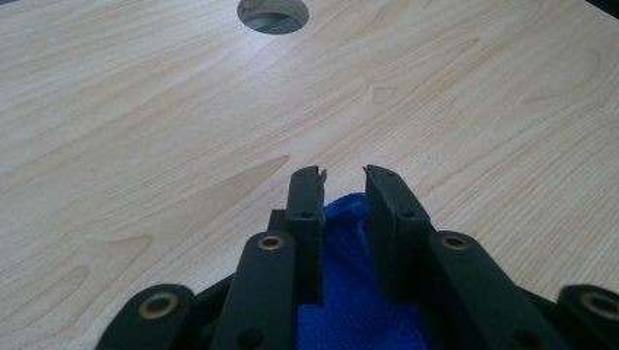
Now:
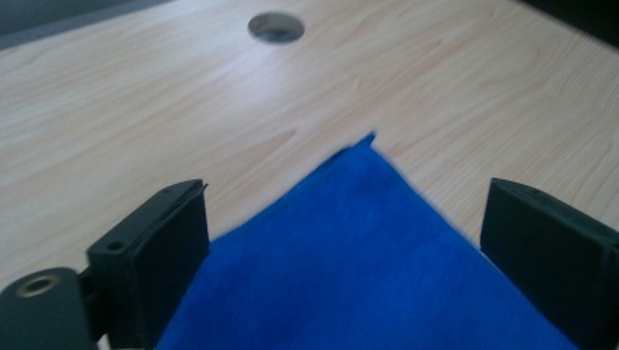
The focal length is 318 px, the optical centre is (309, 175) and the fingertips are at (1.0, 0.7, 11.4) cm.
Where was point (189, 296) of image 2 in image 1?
out of view
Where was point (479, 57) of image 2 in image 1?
[526, 62]
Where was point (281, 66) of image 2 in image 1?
[275, 64]
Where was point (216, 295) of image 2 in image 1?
out of view
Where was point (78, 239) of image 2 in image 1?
out of view
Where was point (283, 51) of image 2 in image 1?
[280, 45]
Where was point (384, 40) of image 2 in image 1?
[408, 34]
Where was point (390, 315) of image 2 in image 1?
out of view
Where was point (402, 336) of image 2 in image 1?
out of view
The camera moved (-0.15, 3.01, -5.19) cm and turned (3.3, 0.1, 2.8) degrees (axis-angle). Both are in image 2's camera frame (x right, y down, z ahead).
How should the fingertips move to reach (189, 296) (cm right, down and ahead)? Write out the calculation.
Same point in image 1: out of view, so can't triangulate
Depth by eye ≈ 14.7 cm
Right of the camera = (x - centre x) * depth / focal length = (189 - 309) * 14.7 / 318 = -5.5 cm
Down from the camera = (y - centre y) * depth / focal length = (296 - 175) * 14.7 / 318 = 5.6 cm
From the fingertips = (right, down, depth) - fingertips = (-5.5, 5.6, 14.7) - (1.0, 0.7, 11.4) = (-6.5, 4.9, 3.3) cm
Is that point where the fingertips would close? no
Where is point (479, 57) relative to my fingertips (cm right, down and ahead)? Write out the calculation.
Same point in image 1: (526, 62)
Lens distortion: small
With the camera's turn undone = (526, 62) rotated by (-3.3, -0.1, -2.8) degrees = (516, 72)
Disparity in x = 516 - 479 = 37 px
Pixels from centre = 516 - 309 = 207 px
Depth = (focal length * move right - pixels from centre * move ahead) / disparity = (318 * (-0.15) - 207 * (-5.19)) / 37 = (-47.7 - (-1074.33)) / 37 = 1026.63 / 37 = 27.7 cm
Right of the camera ≈ 15.0 cm
Down from the camera ≈ -10.3 cm
From the fingertips = (right, down, depth) - fingertips = (15.0, -10.3, 27.7) - (1.0, 0.7, 11.4) = (14.0, -11.0, 16.3) cm
Is that point where the fingertips would close? no
